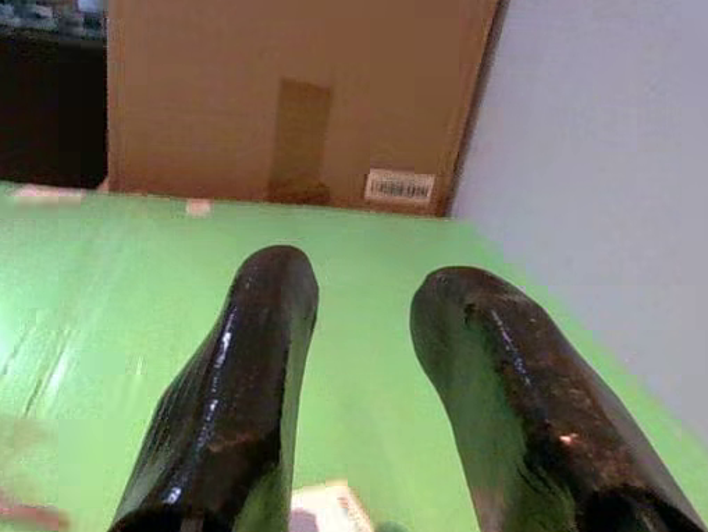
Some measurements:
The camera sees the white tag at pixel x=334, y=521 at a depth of 19.6 cm.
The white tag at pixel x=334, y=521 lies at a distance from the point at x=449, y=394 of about 12.6 cm.
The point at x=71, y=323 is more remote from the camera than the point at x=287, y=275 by 20.9 cm.
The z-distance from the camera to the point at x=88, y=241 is 38.0 cm.
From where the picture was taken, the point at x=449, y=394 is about 9.2 cm away.
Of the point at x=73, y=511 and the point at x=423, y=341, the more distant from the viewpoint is the point at x=73, y=511.
